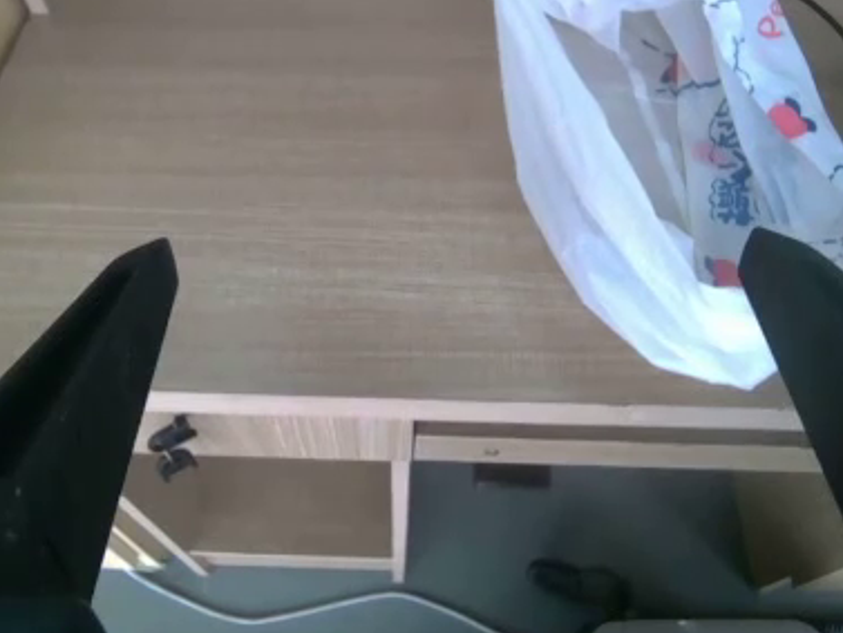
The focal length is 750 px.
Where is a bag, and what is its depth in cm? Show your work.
Location: (678, 144)
Edges: (522, 188), (803, 59)
Apparent size = √((803 - 522)² + (188 - 59)²) = 309 px
Physical size ≈ 19.6 cm
Distance from the camera = focal length × physical size / apparent size = 750 × 19.6 / 309 = 47.6 cm
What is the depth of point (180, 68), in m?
0.551
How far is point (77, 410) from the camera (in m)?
0.094
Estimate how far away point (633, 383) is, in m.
0.410
